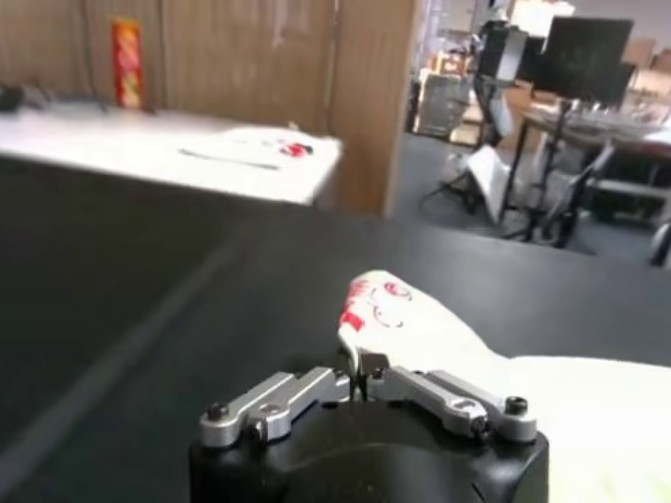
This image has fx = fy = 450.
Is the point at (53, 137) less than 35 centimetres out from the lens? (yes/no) No.
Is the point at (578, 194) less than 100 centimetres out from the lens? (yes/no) No.
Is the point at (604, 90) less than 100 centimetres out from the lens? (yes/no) No.
